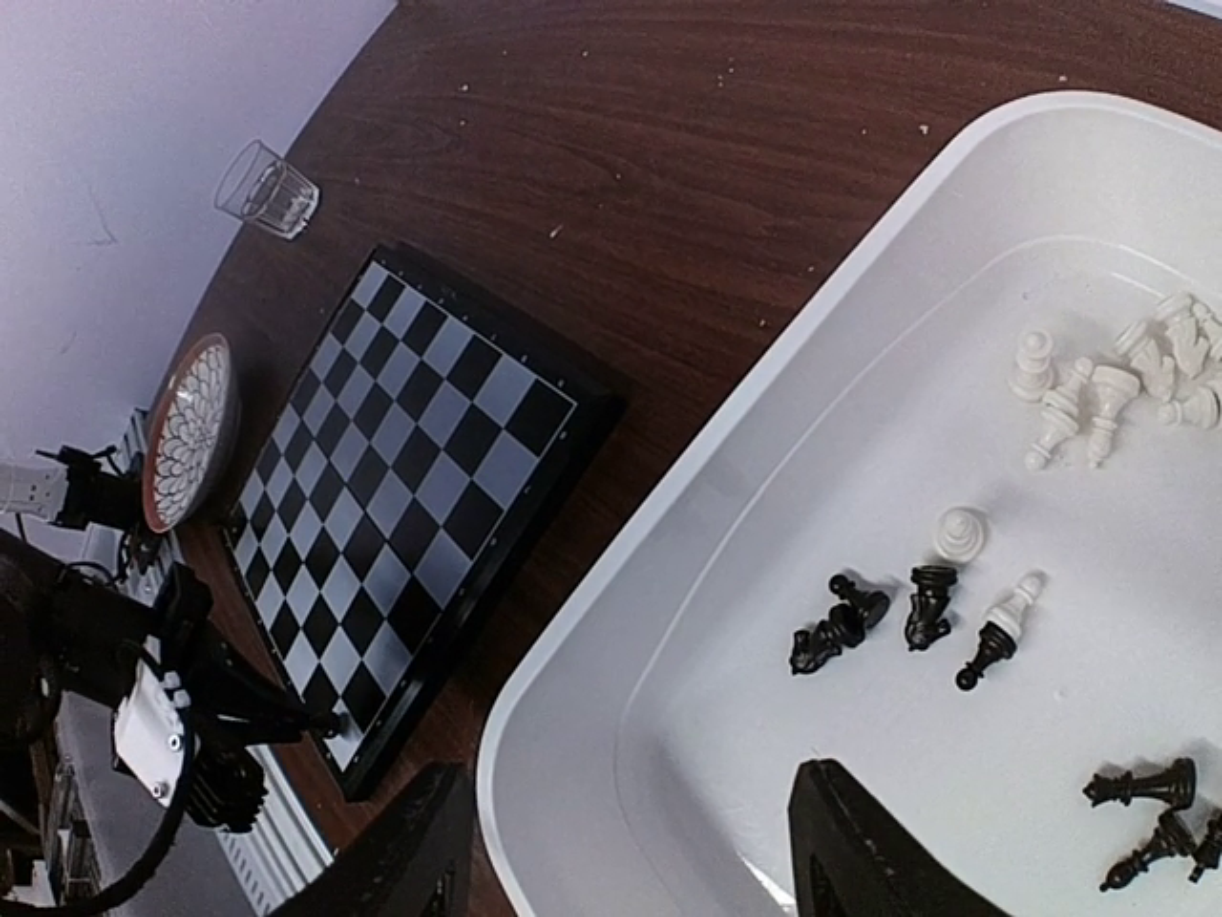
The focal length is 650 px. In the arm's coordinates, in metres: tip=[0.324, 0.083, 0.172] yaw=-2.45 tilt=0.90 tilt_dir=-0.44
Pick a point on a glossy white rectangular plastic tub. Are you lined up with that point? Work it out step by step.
Glossy white rectangular plastic tub: at (646, 740)
Where the gripper would land if lowered vertically: (832, 731)
Offset right in the image ≈ -0.077 m
Offset up in the image ≈ -0.002 m
Image right, in the arm's axes = (cos(yaw), sin(yaw)) = (cos(-2.45), sin(-2.45)) = (-0.770, -0.638)
Image up, in the arm's axes = (-sin(yaw), cos(yaw)) = (0.638, -0.770)
Move = offset right × image right + offset up × image up = -0.077 × (-0.770, -0.638) + (-0.002) × (0.638, -0.770) = (0.058, 0.051) m
New position = tip + move = (0.324, 0.083) + (0.058, 0.051) = (0.382, 0.134) m
Distance to move = √(0.058² + 0.051²) = 0.077 m
Lined up (within 0.02 m)? 0.077 ≥ 0.02, so no
